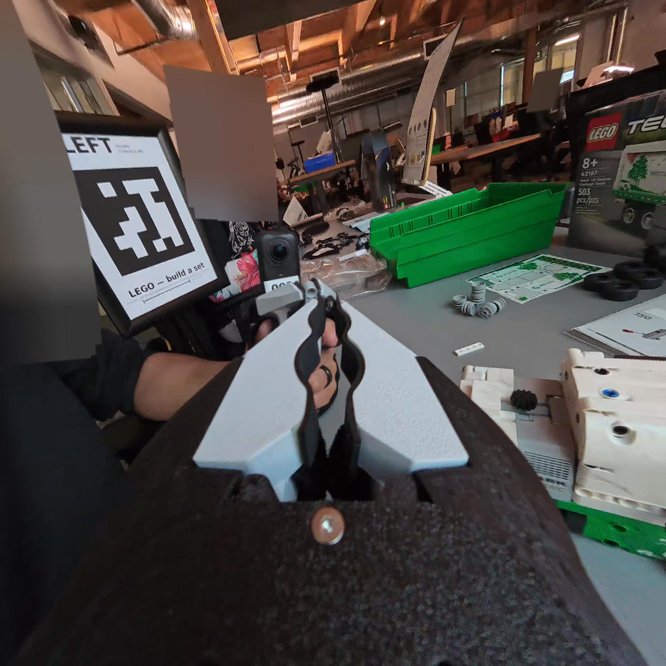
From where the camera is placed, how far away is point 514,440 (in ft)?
0.502

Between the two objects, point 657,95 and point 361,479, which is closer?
point 361,479

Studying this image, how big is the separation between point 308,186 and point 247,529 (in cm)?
399.1

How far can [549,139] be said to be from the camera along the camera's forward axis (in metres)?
3.758

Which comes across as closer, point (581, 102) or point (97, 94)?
point (581, 102)

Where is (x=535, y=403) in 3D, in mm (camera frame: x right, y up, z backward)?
(117, -41, -162)

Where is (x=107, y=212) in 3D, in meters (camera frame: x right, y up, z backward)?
(-0.348, 0.186, -0.430)

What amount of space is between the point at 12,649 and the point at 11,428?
0.498ft

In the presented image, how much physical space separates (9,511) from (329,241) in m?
1.058

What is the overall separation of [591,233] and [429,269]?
0.802ft

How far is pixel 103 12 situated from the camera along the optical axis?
3265 millimetres

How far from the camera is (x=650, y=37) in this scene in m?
4.305

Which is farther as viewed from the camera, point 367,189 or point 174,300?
point 367,189

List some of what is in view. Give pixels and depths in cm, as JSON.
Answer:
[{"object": "counter", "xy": [414, 331], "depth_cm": 38.7}]

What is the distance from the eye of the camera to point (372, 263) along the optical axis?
0.558 metres

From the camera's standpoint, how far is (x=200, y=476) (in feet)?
0.200

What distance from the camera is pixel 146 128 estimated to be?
0.475 metres

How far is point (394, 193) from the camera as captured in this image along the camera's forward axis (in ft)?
4.488
